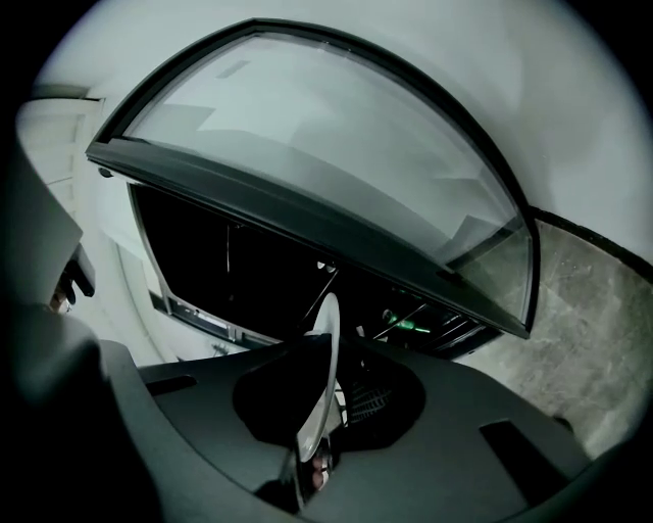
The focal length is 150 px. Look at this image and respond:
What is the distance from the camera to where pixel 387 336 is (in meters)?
0.47

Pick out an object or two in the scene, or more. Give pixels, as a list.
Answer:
- plate [317, 420]

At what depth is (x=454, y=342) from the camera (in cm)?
45.3
